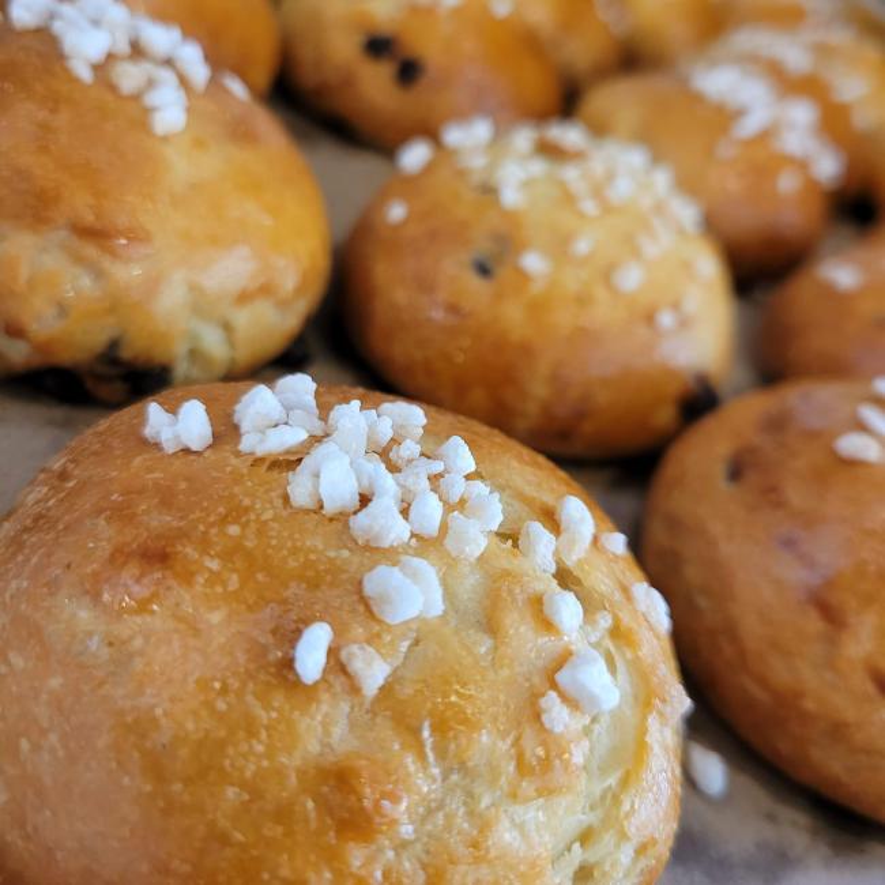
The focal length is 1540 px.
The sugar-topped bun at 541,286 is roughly 8.5 cm across.
